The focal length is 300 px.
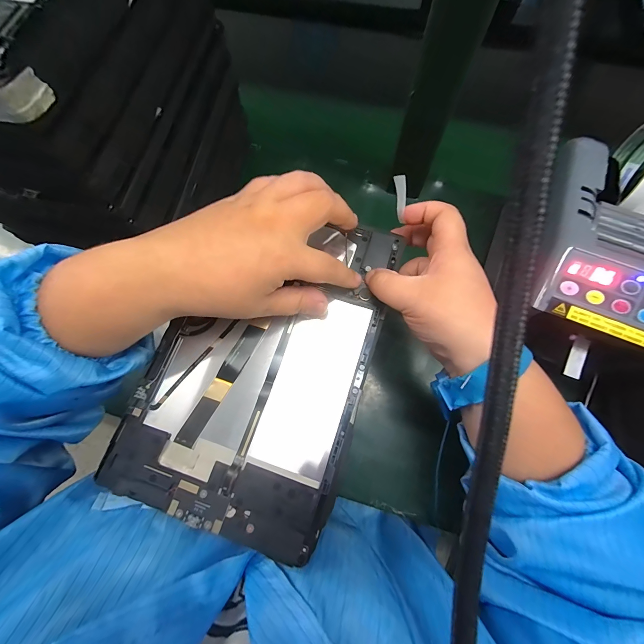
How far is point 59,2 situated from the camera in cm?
14.9

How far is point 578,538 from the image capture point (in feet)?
0.543

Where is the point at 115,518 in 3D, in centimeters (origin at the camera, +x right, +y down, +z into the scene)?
(-12.7, 12.1, 18.5)

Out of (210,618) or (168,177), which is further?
(168,177)

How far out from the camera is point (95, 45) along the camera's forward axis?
173 mm

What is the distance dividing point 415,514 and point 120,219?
0.349 meters

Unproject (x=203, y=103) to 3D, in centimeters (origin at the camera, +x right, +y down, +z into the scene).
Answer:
(-11.2, -20.7, 28.4)

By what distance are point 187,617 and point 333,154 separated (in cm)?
47.4

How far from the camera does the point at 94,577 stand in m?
0.150

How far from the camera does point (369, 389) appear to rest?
30.9cm

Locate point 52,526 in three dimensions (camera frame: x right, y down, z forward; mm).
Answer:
(-154, 117, 171)

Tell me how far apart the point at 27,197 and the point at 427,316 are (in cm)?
28.7

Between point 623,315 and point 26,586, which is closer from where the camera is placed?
point 26,586

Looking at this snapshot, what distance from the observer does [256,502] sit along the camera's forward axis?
0.189 m

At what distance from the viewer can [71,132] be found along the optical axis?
0.550ft

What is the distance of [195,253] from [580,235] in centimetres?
25.3

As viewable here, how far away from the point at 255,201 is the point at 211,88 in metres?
0.203

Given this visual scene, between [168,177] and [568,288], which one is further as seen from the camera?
[168,177]

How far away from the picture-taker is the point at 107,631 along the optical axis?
130 millimetres

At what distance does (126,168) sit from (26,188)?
68 millimetres

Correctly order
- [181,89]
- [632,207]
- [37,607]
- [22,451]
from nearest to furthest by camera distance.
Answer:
[37,607] → [22,451] → [632,207] → [181,89]

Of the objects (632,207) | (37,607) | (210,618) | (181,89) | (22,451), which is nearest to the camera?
(37,607)

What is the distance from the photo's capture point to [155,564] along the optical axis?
171mm
